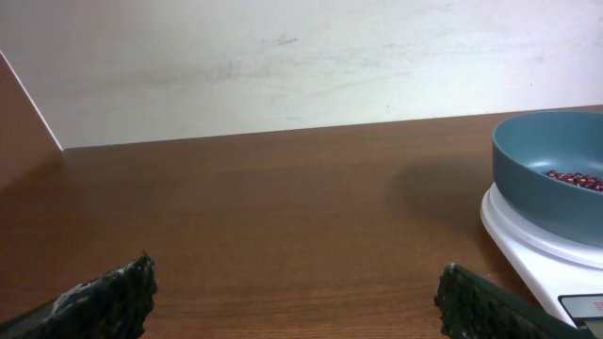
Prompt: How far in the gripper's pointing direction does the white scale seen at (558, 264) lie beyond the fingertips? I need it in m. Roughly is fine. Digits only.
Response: 0.13

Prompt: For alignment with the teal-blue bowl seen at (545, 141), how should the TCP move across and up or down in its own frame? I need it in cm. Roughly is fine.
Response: right by 27; down by 5

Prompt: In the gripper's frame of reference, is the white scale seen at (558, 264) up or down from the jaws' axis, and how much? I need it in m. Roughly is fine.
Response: down by 0.11

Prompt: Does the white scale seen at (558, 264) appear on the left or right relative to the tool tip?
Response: right

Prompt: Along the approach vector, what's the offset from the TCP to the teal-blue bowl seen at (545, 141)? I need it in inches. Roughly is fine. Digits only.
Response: 10

